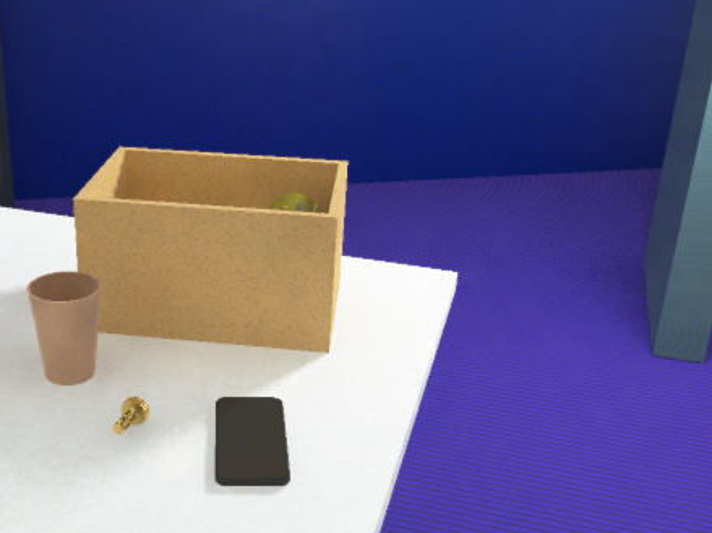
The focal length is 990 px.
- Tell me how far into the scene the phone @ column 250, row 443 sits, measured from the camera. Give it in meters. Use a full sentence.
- The distance between the camera and the phone @ column 250, row 443 comes out to 0.971 meters.
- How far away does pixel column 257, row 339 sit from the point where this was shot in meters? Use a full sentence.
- The estimated depth of pixel column 257, row 339 from the camera is 1.162 meters.
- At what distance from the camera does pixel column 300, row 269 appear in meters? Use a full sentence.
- The z-distance from the camera to pixel column 300, row 269 is 1.123 meters.
